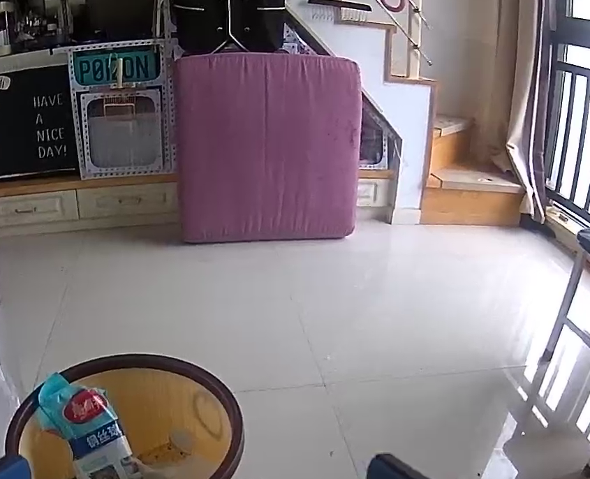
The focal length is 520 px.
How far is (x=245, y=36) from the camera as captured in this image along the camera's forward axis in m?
1.981

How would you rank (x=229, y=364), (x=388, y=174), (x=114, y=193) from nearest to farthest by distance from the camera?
(x=229, y=364) → (x=114, y=193) → (x=388, y=174)

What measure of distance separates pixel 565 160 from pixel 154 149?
81.45 inches

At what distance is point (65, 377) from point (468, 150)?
2727 millimetres

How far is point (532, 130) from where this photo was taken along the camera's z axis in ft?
8.449

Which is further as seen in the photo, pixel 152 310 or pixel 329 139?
pixel 329 139

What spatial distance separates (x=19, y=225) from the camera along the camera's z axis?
2126mm

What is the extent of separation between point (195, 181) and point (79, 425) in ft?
5.156

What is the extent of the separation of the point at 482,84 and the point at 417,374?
197.3cm

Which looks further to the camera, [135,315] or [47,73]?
[47,73]

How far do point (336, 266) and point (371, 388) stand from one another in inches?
29.02

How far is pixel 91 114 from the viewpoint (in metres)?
2.014

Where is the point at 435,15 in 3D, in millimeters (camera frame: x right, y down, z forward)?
(787, -1224, 2568)

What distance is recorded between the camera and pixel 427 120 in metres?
2.322

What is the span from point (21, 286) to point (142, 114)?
2.810 feet

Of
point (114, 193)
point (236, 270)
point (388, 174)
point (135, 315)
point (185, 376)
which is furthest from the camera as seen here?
point (388, 174)

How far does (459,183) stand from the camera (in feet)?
8.061

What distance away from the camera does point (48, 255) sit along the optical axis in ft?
6.546

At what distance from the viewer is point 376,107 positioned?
224.7 centimetres

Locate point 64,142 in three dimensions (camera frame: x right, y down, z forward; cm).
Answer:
(-98.7, -45.5, 210.9)

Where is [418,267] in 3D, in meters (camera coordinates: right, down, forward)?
(0.501, 0.102, 2.070)

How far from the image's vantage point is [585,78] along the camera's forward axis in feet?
7.475

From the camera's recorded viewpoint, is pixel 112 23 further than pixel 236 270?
Yes
